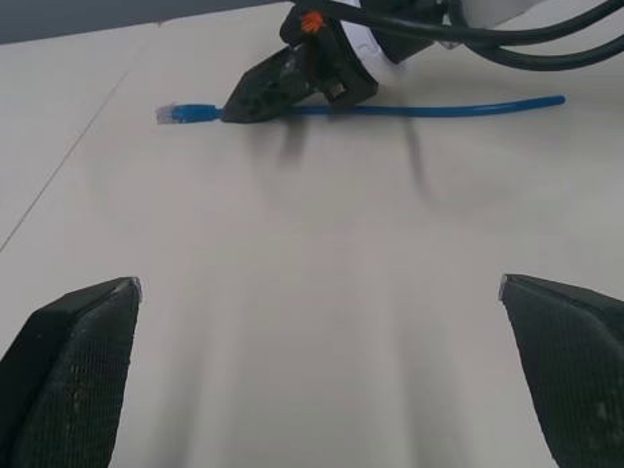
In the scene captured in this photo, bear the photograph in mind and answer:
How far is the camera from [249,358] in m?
0.223

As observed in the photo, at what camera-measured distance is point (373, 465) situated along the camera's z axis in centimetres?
18.3

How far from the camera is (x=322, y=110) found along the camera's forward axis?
1.147 ft

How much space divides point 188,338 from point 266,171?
0.398 ft

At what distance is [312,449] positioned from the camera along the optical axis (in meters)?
0.190

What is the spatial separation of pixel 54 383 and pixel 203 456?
0.475 feet

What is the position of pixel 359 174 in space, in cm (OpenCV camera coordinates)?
(2.6, -3.4, 30.2)

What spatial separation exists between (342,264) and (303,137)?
0.112 m

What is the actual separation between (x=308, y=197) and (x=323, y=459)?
0.148 meters

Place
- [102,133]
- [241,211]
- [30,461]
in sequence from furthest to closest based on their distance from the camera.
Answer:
[102,133] > [241,211] > [30,461]

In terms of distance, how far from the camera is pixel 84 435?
72 mm

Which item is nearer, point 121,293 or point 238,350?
point 121,293

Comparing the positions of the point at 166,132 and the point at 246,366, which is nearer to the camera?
the point at 246,366

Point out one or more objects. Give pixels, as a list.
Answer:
- cable (455, 110)

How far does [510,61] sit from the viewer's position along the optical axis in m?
0.262

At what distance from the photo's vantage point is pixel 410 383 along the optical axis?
20.4cm

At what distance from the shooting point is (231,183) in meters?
0.314

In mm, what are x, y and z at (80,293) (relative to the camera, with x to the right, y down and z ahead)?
(-38, 10, 86)
